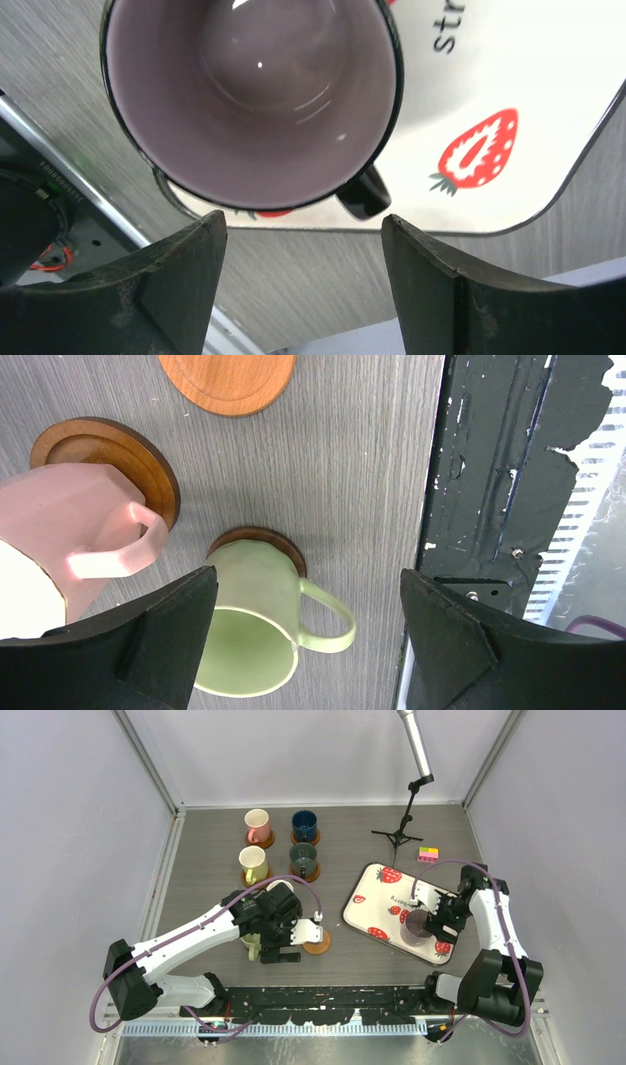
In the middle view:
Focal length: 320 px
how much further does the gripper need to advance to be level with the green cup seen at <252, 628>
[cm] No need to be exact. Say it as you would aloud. Three centimetres
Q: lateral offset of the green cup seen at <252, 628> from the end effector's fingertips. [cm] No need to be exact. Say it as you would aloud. Left five centimetres
